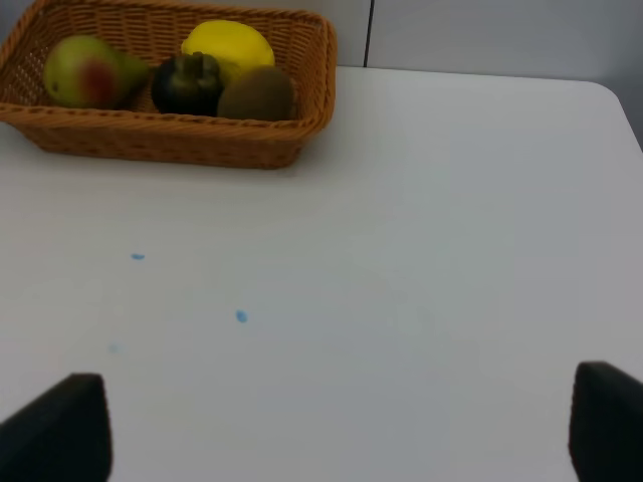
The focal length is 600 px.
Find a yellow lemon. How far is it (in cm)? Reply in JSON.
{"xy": [230, 45], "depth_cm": 59.5}
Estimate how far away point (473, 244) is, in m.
0.537
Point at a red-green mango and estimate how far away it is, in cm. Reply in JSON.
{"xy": [85, 70], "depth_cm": 54.1}
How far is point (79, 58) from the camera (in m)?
0.540
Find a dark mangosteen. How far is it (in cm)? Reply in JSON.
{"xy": [190, 83], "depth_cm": 55.7}
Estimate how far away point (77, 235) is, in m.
0.522
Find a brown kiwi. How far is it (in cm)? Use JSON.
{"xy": [255, 94], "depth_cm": 55.5}
